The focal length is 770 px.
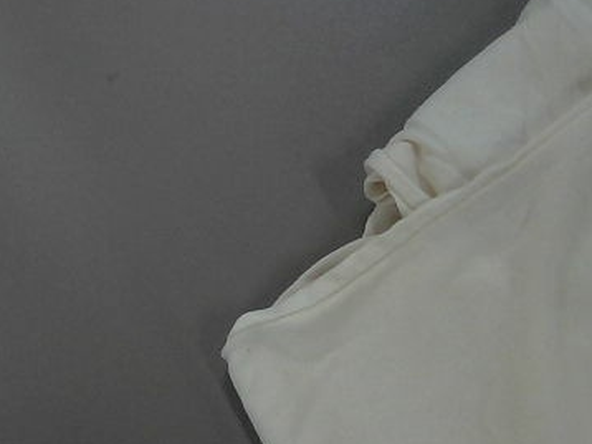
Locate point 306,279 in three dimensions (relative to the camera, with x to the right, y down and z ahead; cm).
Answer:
(0.4, 2.0, 26.9)

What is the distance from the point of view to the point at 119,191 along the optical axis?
284 mm

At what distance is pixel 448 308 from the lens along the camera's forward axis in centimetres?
26.0

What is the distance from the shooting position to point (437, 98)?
0.878 ft

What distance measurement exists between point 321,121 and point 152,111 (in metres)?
0.065

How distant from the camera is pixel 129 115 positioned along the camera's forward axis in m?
0.293

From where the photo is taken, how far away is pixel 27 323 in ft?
0.894

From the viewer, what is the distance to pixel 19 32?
31.0 cm

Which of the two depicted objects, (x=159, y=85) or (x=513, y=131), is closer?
(x=513, y=131)

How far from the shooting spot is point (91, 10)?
309 mm

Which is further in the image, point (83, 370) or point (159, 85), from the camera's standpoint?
point (159, 85)

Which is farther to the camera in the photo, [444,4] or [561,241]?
[444,4]

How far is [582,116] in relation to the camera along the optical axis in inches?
10.55

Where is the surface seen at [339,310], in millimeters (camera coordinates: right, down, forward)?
(14, 29, 259)

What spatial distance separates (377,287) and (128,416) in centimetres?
9.4

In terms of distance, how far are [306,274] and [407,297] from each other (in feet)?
0.115

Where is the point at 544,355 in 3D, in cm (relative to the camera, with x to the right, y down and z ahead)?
(7.9, 4.2, 25.3)

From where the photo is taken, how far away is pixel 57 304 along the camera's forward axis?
0.274 meters

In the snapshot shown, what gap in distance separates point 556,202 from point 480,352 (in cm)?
5.8

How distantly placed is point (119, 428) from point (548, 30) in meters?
0.202

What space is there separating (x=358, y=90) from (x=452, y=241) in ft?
0.221
